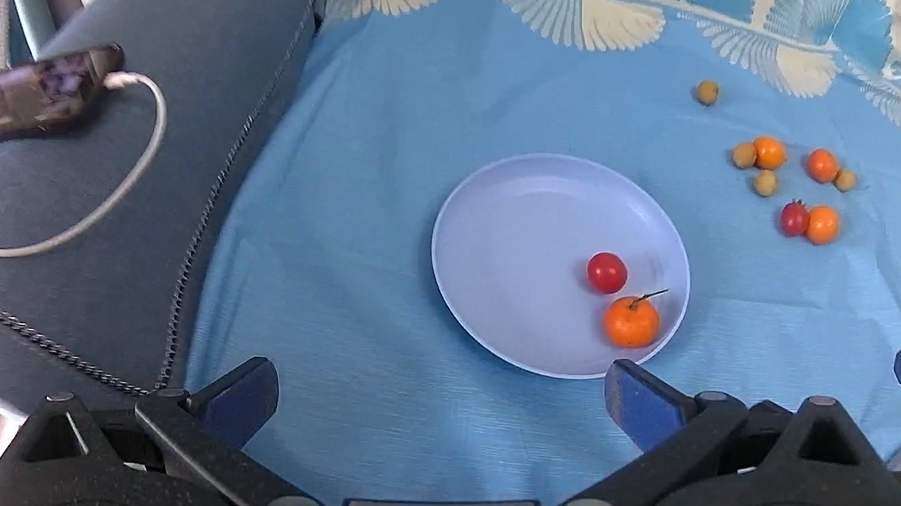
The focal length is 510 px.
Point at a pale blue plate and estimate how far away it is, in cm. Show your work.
Pixel: (517, 233)
Opposite edges: (442, 207), (678, 325)
Size in the image = sqrt((678 - 442)^2 + (325 - 207)^2) = 264 px
Actual size: about 19.8 cm
Distance from the camera = focal length * actual size / size in the image = 510 * 19.8 / 264 = 38.2 cm
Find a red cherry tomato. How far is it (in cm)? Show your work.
Pixel: (607, 273)
Opposite edges: (607, 252), (607, 293)
Size in the image = 293 - 252 = 41 px
Actual size: about 3.0 cm
Distance from the camera = focal length * actual size / size in the image = 510 * 3.0 / 41 = 37.3 cm
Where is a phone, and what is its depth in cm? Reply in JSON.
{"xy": [47, 96], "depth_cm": 24.0}
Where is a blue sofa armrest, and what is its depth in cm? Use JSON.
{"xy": [212, 13], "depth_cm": 36.6}
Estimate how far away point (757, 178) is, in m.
0.431
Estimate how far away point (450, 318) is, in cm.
34.8
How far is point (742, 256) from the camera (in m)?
0.392
